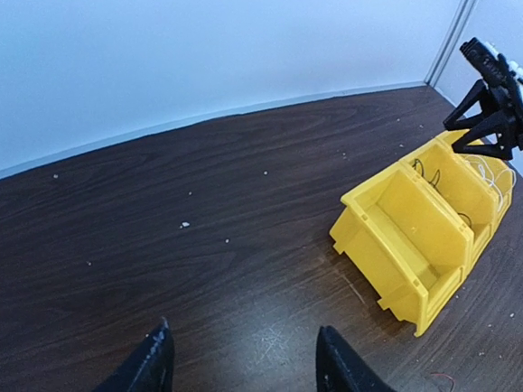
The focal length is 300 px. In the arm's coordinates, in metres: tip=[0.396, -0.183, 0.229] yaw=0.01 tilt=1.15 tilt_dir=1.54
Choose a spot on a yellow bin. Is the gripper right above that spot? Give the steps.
Yellow bin: pixel (415, 227)
Going straight down, the gripper lands at: (223, 383)
Error right in the picture ~ 0.246 m
Error up in the picture ~ 0.176 m
Picture right, in the arm's axes = (cos(yaw), sin(yaw)) = (cos(0.01), sin(0.01)) = (1.000, 0.010)
Picture up, in the arm's axes = (-sin(yaw), cos(yaw)) = (-0.010, 1.000)
Move = error right * picture right + error up * picture up = 0.246 * (1.000, 0.010) + 0.176 * (-0.010, 1.000) = (0.244, 0.178) m
Goal = tip + move = (0.396, -0.183) + (0.244, 0.178) = (0.640, -0.005) m
Distance to move = sqrt(0.244**2 + 0.178**2) = 0.302 m
Lined up (within 0.02 m)? 0.302 >= 0.02, so no
